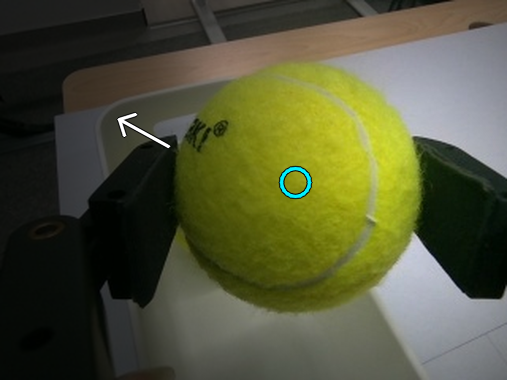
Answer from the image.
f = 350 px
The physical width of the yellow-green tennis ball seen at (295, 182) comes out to 0.05 meters.
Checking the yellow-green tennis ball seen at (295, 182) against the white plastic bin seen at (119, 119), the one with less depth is the yellow-green tennis ball.
